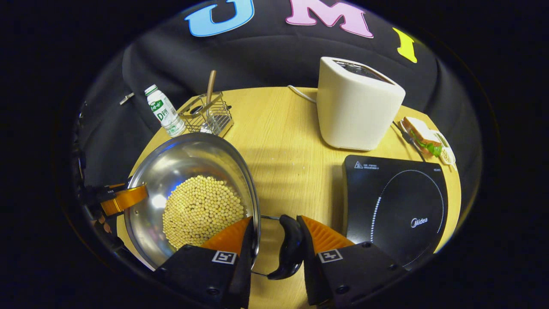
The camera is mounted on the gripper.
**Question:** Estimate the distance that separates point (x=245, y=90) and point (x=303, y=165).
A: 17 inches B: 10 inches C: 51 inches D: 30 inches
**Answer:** A: 17 inches

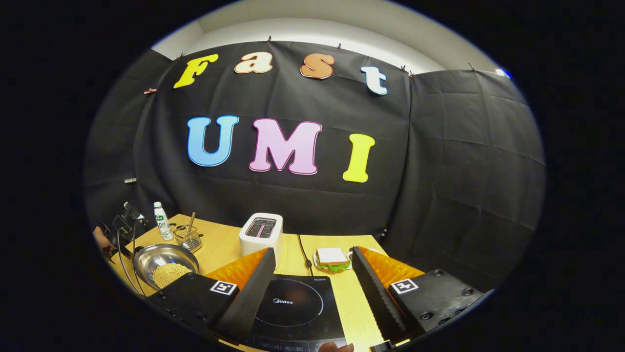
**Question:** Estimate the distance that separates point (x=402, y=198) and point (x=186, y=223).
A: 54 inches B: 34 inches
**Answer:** A: 54 inches

